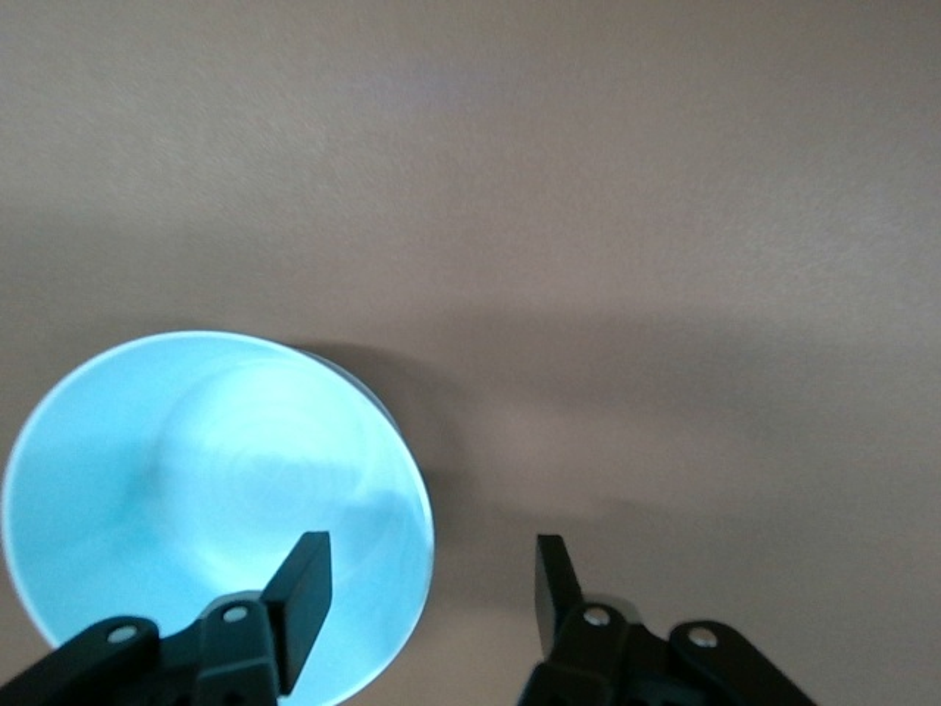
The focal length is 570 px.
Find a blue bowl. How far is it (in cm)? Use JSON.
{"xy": [174, 466], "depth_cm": 19.5}
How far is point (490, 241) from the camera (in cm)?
18.8
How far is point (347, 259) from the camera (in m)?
0.188
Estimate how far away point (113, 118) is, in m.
0.181
